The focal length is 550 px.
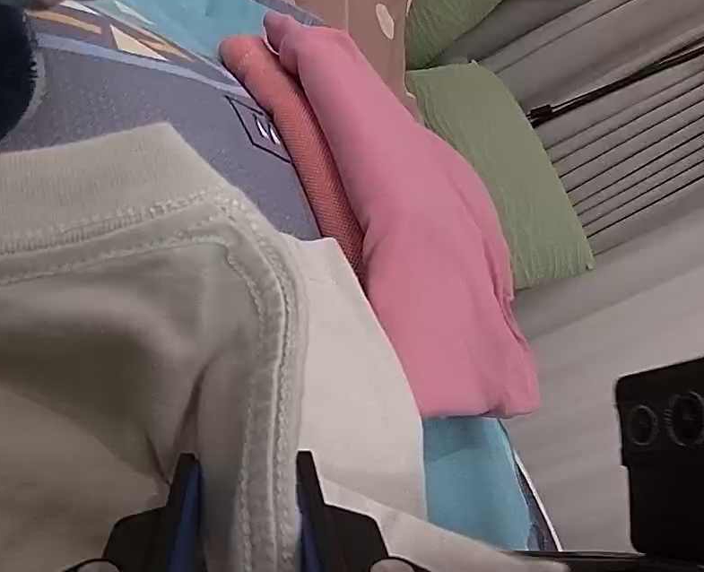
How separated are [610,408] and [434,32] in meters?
0.97

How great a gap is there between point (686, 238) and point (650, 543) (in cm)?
117.9

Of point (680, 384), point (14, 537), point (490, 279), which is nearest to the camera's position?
point (14, 537)

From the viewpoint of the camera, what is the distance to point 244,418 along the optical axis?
0.11 metres

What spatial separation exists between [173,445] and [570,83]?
1.46 meters

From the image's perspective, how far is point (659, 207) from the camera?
3.820ft

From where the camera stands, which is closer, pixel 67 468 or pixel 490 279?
pixel 67 468

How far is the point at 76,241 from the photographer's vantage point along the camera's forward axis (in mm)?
105

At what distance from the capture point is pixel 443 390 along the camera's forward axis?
10.93 inches

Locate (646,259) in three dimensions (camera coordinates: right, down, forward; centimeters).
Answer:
(70.6, -7.3, 117.7)

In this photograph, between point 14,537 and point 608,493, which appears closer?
point 14,537

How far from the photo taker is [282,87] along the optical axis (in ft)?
1.05

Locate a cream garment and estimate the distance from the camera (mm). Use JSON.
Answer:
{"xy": [2, 376], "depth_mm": 108}

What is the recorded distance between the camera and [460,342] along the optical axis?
307 millimetres

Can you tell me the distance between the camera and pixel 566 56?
4.276 ft

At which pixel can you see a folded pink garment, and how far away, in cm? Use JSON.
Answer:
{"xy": [414, 250], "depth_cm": 29.0}

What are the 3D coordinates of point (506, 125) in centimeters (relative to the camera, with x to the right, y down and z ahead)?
(35.8, -36.0, 118.1)

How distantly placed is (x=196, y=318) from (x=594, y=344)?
1.28 meters

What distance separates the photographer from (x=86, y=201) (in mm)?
108
